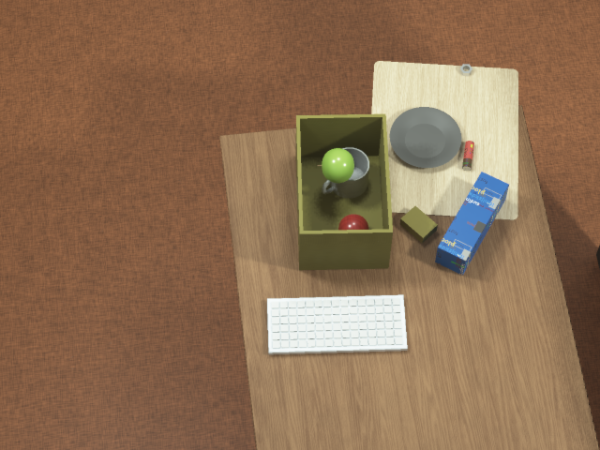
### The block @ column 418, row 224 is how far from the camera (feet)? Reply in plain English.
Around 11.9 feet.

### Depth estimate for the keyboard @ column 337, row 324, please. [feet] Reply in plain English.
Maybe 11.5 feet.

### how far apart the block @ column 418, row 224 and the battery @ column 468, row 156
[feet] Reply in plain English.
0.7 feet

### How far is the plate @ column 426, row 137 from where the picture was taken (feet)? Reply in plain English.
About 12.3 feet from the camera.

### Which of the point at column 472, row 192 and the point at column 531, row 131 is at the front, depth-wise? Reply in plain English.
The point at column 472, row 192.

### Estimate the true distance between the point at column 219, row 394 and the keyboard @ column 337, row 324. [feet] Reply in plain English.
Just about 3.1 feet.

### Between the point at column 476, row 224 and the point at column 219, row 394, which is nearer the lens? Reply in plain English.
The closer one is the point at column 476, row 224.

### In this picture, how far from the camera is the battery @ column 468, row 156 (feet)? Reply in plain English.
The depth is 12.2 feet.

